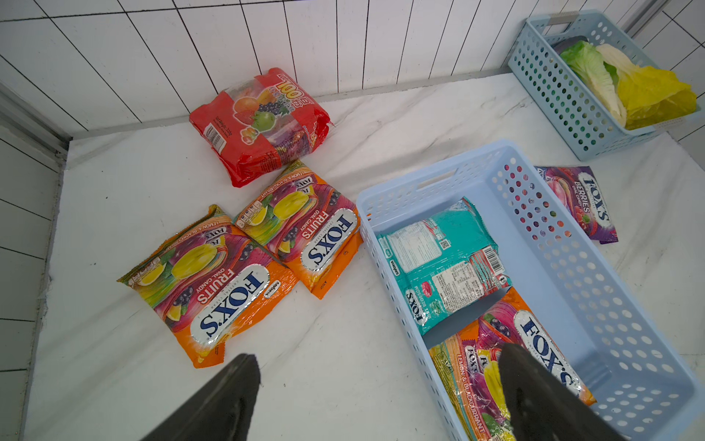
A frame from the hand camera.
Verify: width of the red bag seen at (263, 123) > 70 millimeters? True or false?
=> true
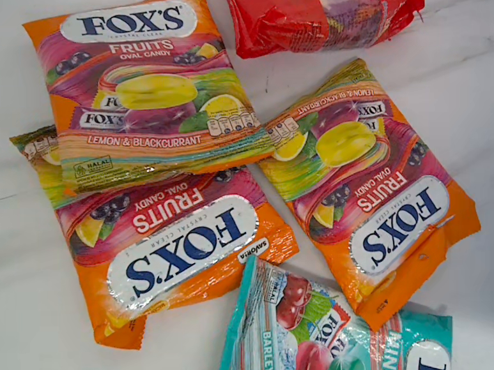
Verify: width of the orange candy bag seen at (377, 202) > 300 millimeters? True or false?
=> false
